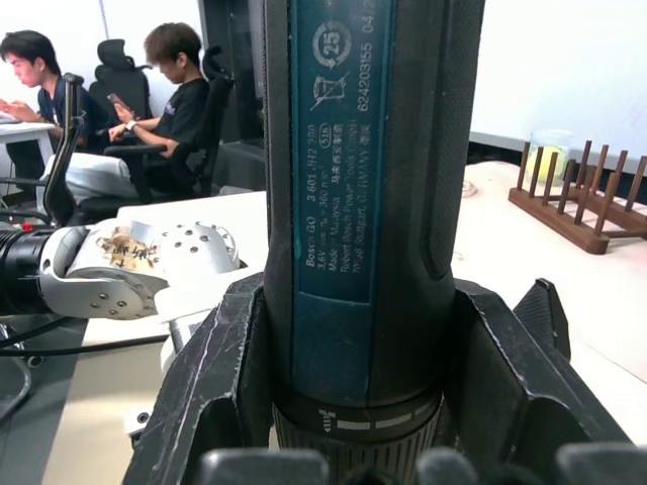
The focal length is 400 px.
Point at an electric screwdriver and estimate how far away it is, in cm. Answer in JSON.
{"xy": [369, 95], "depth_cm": 5.8}
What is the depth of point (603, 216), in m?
0.477
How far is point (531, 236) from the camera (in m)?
0.518
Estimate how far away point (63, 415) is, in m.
0.264
